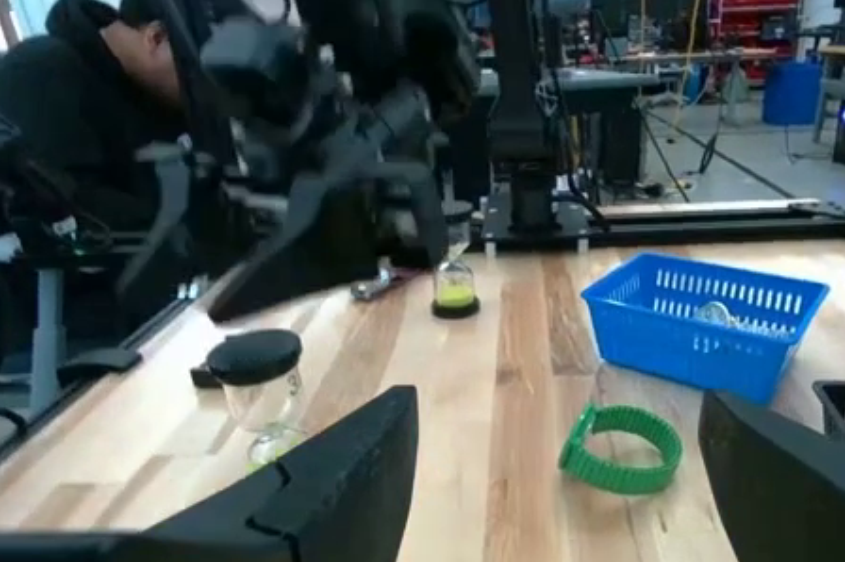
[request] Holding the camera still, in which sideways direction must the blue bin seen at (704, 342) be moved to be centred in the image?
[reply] left
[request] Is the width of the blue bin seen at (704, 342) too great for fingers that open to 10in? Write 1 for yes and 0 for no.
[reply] 0
